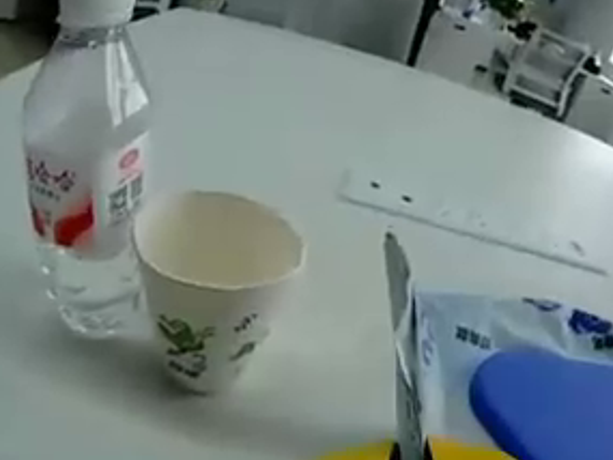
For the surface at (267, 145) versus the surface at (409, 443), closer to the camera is the surface at (409, 443).
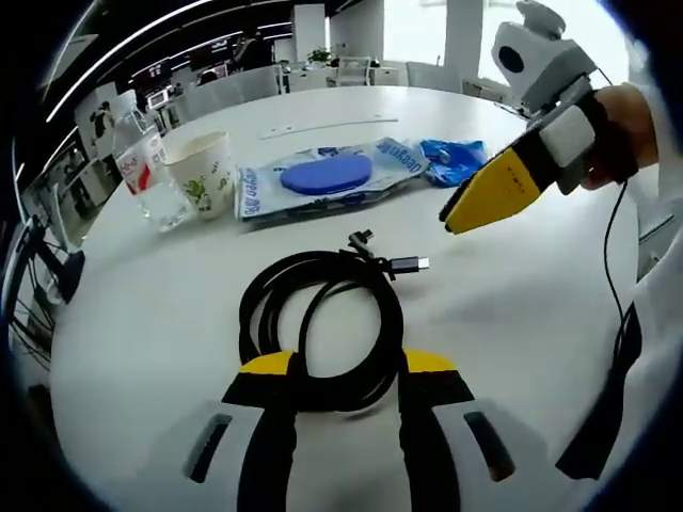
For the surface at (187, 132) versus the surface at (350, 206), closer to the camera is the surface at (350, 206).
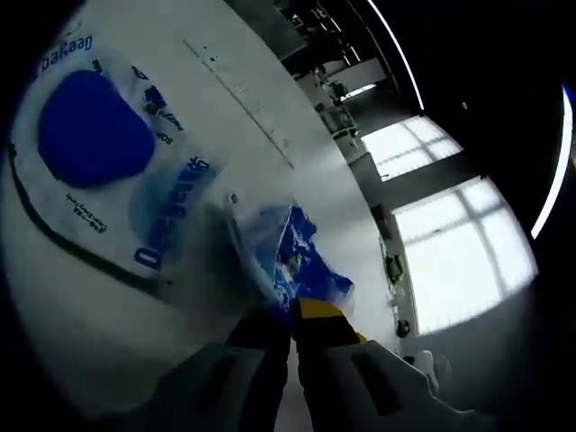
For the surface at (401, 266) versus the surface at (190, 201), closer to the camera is the surface at (190, 201).
